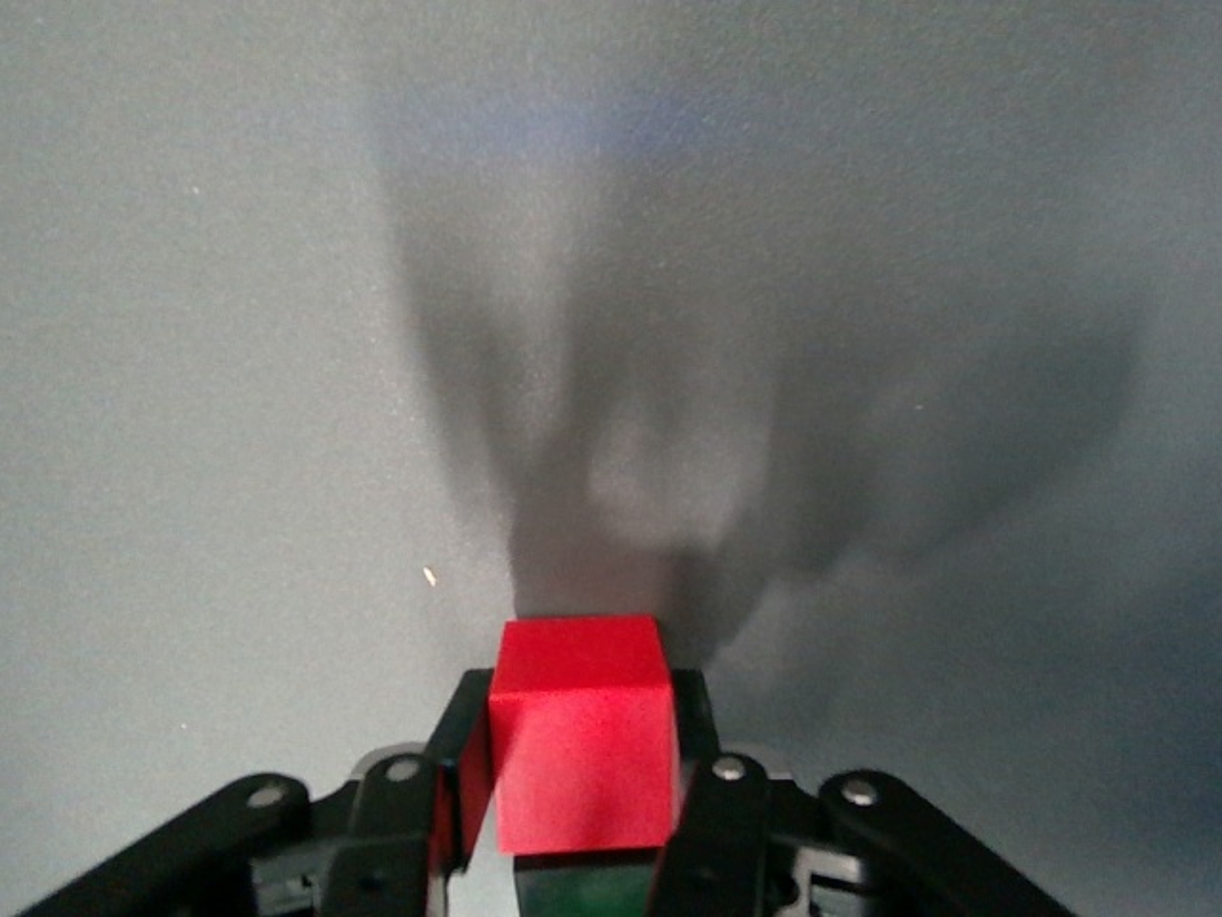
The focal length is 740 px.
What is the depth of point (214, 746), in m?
0.195
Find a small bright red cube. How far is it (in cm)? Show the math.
Location: (583, 736)
Opposite edges: (576, 618), (591, 850)
Span in the image = sqrt((591 - 576)^2 + (850 - 618)^2) = 232 px
Real span: about 4.6 cm
Distance = focal length * real span / span in the image = 740 * 4.6 / 232 = 14.7 cm
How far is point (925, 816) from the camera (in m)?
0.103
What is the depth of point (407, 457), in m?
0.152
